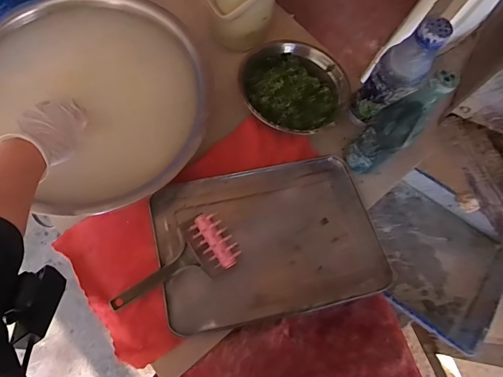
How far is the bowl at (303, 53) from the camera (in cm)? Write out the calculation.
Edge pixels: (240, 88), (350, 88)
Physical span ≈ 19.2 cm
Span in the image = 350 - 240 = 110 px
Focal length ≈ 360 px
Depth = focal length · physical span / span in the image = 360 · 19.2 / 110 = 62.8 cm
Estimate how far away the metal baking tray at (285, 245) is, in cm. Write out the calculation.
Edge pixels: (160, 263), (370, 221)
Physical span ≈ 33.8 cm
Span in the image = √((370 - 160)² + (263 - 221)²) = 214 px
Depth = focal length · physical span / span in the image = 360 · 33.8 / 214 = 56.9 cm
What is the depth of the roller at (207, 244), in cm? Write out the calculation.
Edge pixels: (110, 301), (241, 251)
Physical span ≈ 20.8 cm
Span in the image = √((241 - 110)² + (301 - 251)²) = 140 px
Depth = focal length · physical span / span in the image = 360 · 20.8 / 140 = 53.5 cm
